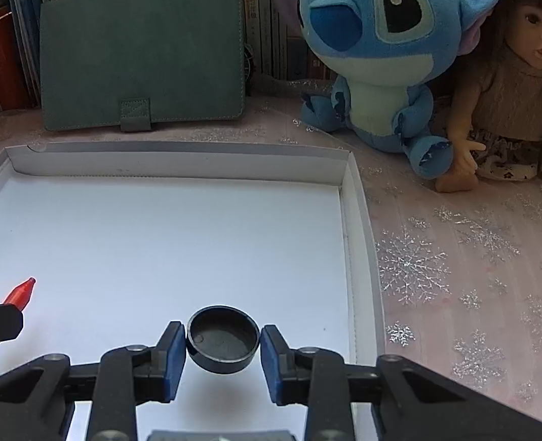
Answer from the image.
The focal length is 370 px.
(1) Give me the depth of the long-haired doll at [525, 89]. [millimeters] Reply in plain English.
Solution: As far as I can tell, the long-haired doll at [525, 89] is 279 mm from the camera.
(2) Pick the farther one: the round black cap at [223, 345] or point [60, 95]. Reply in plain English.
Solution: In this photo, of the round black cap at [223, 345] and point [60, 95], the more distant one is point [60, 95].
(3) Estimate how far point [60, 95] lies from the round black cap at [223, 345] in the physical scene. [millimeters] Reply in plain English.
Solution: Taking depth into account, the round black cap at [223, 345] and point [60, 95] are 323 mm apart.
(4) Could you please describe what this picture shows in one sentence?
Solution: Black gripper fingers are on either side of a round black object over a white tray with a red-tipped item at its left, while a dark green case, a blue plush toy and a doll stand behind it on a snowflake-patterned cloth.
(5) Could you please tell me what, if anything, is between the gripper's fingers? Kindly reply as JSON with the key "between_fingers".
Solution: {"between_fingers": "round black cap-like object"}
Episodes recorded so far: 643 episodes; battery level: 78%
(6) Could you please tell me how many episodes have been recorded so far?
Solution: So far, 643 episodes have been recorded.
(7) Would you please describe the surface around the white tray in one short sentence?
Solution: The tray is on a pinkish-beige cloth with a silvery snowflake pattern.
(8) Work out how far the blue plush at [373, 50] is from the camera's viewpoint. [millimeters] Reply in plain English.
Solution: From the lens, the blue plush at [373, 50] is about 250 mm away.
